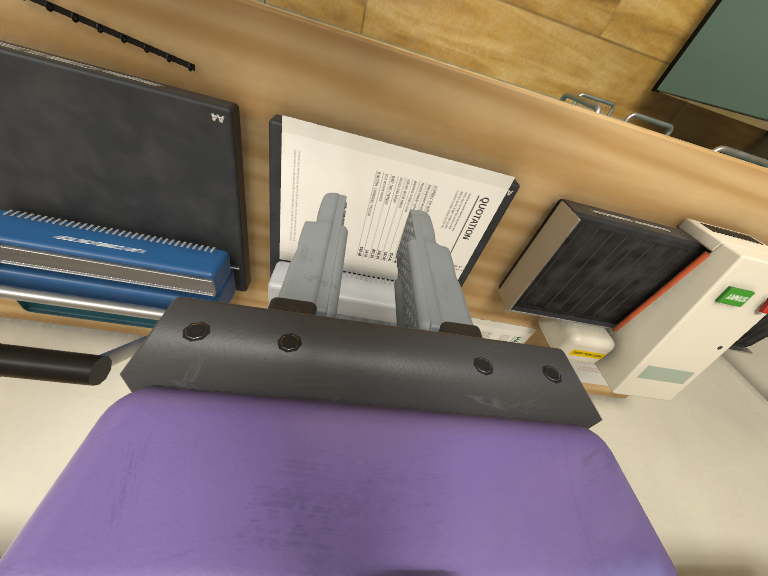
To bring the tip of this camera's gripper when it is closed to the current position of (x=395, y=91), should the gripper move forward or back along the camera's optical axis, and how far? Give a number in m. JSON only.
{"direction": "forward", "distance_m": 0.203}

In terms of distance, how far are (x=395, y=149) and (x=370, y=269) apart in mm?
193

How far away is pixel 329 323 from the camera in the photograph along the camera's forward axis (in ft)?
0.22

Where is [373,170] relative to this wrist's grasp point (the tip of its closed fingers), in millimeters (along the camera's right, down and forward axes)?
(-8, -120, 230)

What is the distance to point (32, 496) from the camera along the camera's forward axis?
444 millimetres

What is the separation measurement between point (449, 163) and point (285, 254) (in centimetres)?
27.7

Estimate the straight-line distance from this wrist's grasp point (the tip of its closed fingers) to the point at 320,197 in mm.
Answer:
282

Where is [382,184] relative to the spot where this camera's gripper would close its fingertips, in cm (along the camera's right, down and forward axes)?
(0.3, -10.6, 24.3)

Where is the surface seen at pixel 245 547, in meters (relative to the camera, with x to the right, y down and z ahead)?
(-0.017, 0.032, 0.037)

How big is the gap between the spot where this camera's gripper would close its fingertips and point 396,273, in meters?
0.35

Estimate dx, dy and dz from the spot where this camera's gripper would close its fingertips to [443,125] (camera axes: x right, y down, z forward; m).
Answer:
(0.082, -0.177, 0.229)

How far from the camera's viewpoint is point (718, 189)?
0.44 metres

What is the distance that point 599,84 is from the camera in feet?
3.52

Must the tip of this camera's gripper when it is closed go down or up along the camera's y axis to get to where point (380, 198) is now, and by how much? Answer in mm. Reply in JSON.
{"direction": "up", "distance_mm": 92}

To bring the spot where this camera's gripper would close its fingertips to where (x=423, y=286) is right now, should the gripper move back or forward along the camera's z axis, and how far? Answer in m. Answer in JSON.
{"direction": "back", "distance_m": 0.049}

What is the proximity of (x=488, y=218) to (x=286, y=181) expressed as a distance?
28.5 cm

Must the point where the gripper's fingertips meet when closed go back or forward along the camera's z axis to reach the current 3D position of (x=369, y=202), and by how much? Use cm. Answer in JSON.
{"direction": "forward", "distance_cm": 26.0}

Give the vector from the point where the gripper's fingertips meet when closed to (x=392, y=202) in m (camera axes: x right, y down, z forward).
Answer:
(0.017, -0.088, 0.260)

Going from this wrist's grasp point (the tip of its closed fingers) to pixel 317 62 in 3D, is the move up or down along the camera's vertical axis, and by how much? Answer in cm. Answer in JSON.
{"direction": "up", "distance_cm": 22.3}

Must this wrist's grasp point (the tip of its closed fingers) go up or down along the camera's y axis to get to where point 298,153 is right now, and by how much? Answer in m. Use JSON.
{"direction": "up", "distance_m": 0.135}
